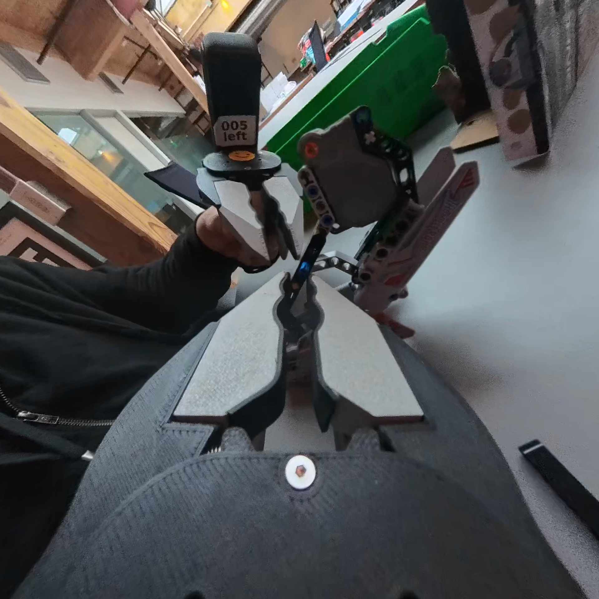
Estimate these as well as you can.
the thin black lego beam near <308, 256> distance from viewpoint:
13.5 cm
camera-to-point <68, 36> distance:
359.3 cm
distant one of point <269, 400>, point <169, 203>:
point <169, 203>
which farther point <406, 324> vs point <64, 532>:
point <406, 324>
